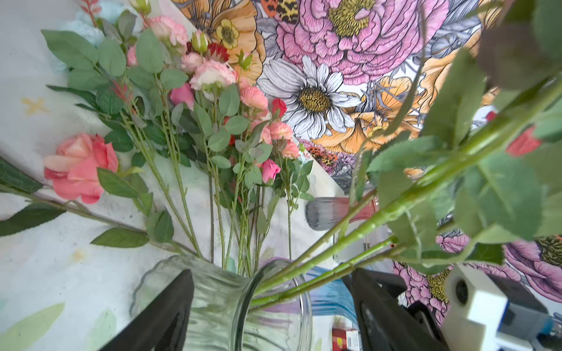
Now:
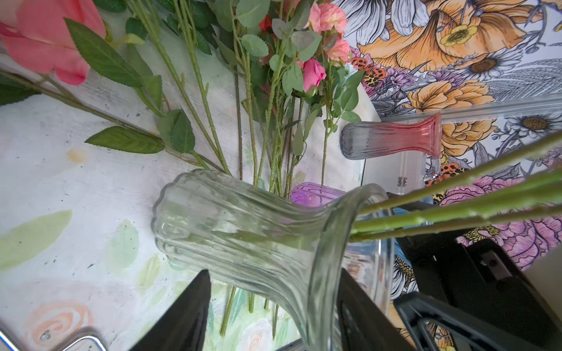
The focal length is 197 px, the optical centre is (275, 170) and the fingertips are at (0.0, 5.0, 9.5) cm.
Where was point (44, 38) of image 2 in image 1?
[78, 177]
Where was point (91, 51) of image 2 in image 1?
[107, 181]
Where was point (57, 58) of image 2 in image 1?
[83, 188]
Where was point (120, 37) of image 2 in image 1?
[127, 166]
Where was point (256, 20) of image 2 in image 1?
[222, 146]
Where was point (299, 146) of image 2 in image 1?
[263, 226]
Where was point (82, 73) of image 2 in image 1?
[98, 195]
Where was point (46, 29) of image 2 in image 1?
[81, 173]
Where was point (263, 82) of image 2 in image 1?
[231, 179]
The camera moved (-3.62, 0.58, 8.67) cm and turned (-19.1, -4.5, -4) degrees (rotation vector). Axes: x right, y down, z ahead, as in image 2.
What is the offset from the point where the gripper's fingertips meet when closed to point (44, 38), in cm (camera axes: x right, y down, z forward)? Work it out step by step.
Same point in image 1: (78, 177)
Lens distortion: small, but non-square pixels can throw off triangulation
Depth ≈ 13.3 cm
Right of the camera ≈ -15.7 cm
Down from the camera ≈ -8.4 cm
Offset = (right, down, depth) - fingertips = (-15.7, -8.4, 13.3) - (0.0, 5.0, 9.5) = (-15.7, -13.4, 3.8) cm
Between the fingers? no
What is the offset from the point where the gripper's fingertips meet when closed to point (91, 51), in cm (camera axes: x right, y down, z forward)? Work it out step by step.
Same point in image 1: (107, 181)
Lens distortion: small, but non-square pixels can throw off triangulation
Depth ≈ 14.9 cm
Right of the camera ≈ -13.9 cm
Down from the camera ≈ -8.5 cm
Offset = (right, down, depth) - fingertips = (-13.9, -8.5, 14.9) - (0.0, 5.0, 9.5) = (-13.9, -13.5, 5.4) cm
Between the fingers? no
